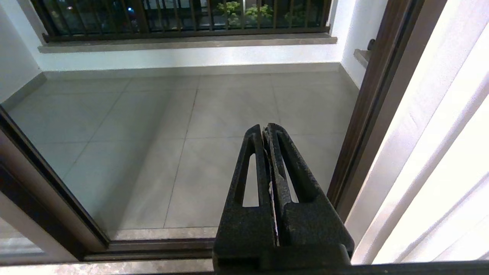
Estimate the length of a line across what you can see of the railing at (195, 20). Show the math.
Actual size: about 221.2 cm
Endpoints: (41, 20), (326, 20)
Size in the image = 326 - 41 = 285 px
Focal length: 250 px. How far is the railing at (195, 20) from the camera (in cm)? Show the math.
Depth = focal length * actual size / size in the image = 250 * 221.2 / 285 = 194.0 cm
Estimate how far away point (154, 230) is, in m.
1.014
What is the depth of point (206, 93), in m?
1.618
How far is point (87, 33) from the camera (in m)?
1.960
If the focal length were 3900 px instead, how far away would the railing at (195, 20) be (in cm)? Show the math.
Depth = focal length * actual size / size in the image = 3900 * 221.2 / 285 = 3026.9 cm
